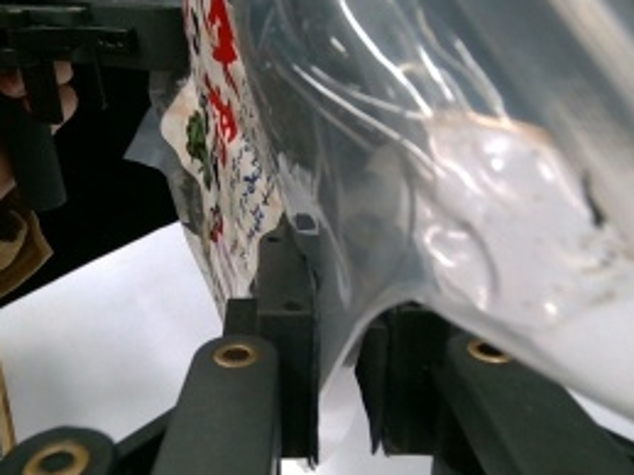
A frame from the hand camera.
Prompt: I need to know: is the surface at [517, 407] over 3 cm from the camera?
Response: Yes

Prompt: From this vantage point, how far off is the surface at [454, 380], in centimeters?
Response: 7.2 cm

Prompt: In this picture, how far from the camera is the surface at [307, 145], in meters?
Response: 0.095 m

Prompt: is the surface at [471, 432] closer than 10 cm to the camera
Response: Yes

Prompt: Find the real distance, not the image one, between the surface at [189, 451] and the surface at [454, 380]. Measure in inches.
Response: 1.4 in

